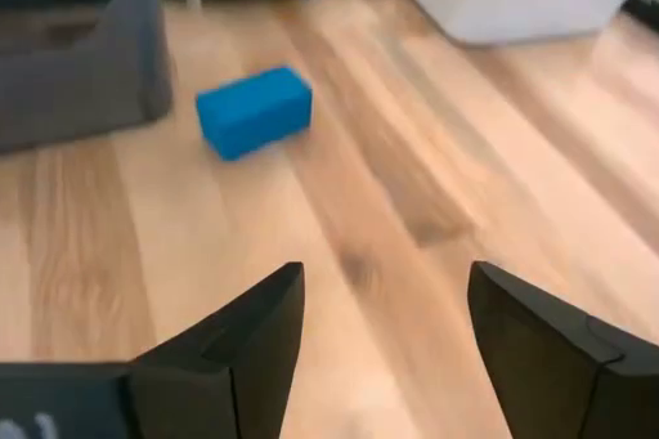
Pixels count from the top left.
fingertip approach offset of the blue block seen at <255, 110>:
14 cm
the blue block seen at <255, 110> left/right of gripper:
left
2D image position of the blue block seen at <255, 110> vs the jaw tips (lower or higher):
higher
